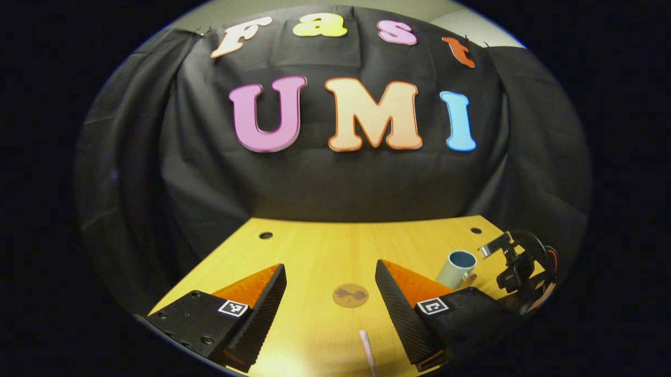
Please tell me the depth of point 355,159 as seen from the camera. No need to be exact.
63 cm.

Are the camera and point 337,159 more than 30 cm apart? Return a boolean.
True

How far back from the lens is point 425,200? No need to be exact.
67 cm.

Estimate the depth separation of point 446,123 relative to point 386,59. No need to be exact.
10 cm.

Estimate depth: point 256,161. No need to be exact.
62 cm.

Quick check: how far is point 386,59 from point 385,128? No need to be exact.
33 cm.

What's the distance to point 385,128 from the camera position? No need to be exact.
58 cm.

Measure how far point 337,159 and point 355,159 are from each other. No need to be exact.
6 cm.

